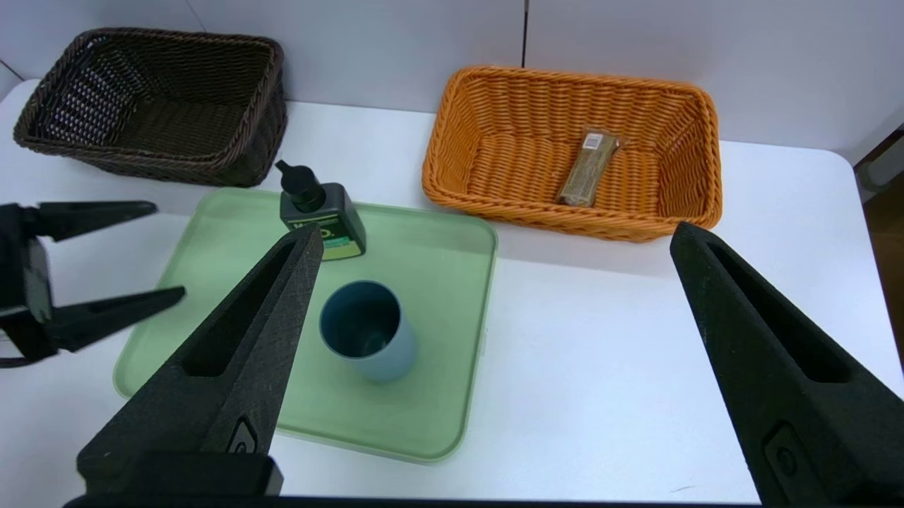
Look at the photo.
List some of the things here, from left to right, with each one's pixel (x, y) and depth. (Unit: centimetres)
dark brown wicker basket: [205, 109]; 66.0 cm
black bottle: [304, 200]; 43.1 cm
blue cup: [364, 323]; 46.1 cm
green tray: [439, 267]; 52.4 cm
orange wicker basket: [503, 142]; 59.1 cm
brown plastic packet: [598, 147]; 52.6 cm

